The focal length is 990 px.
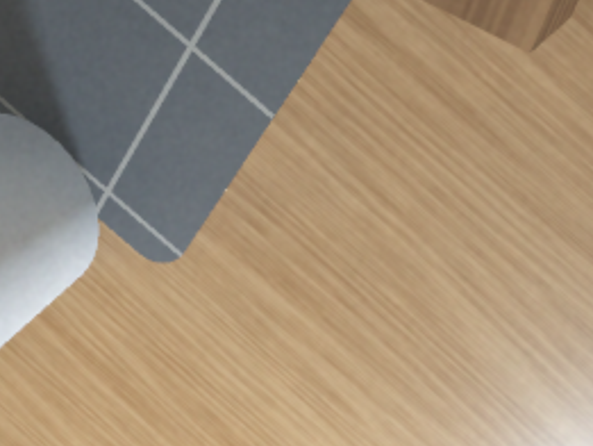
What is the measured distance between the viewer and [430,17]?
241mm

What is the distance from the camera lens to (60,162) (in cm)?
30.9

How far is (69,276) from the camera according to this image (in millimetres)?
315

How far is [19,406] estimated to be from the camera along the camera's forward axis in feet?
1.225

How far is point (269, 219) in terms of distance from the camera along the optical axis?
289 mm

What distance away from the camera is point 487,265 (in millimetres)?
261

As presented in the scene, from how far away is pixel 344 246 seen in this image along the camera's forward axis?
0.920 ft

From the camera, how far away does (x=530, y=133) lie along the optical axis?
0.240 metres
